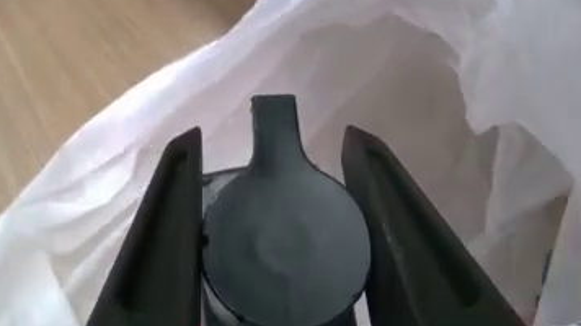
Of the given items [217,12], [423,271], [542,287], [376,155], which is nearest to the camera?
[423,271]

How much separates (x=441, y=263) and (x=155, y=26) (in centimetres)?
35.7

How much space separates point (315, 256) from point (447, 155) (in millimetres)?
202

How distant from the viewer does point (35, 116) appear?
0.383 m

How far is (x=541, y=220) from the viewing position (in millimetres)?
244

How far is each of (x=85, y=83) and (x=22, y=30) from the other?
0.366ft

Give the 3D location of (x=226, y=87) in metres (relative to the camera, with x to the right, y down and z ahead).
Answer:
(-0.030, -0.035, 0.243)

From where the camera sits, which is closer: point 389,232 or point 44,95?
point 389,232

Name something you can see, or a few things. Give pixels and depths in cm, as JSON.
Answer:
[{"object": "black cap", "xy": [288, 251], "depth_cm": 9.0}]

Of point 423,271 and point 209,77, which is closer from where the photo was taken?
point 423,271

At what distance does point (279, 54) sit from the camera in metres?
0.233

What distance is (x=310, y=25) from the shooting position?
0.712 ft

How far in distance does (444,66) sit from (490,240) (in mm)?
90

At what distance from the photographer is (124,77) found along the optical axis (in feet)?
1.244

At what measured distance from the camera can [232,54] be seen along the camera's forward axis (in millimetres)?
228

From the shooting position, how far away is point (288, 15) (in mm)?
206

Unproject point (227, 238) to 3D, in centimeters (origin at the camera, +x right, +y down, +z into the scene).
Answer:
(-1.1, 1.3, 9.0)

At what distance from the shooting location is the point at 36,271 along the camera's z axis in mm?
259
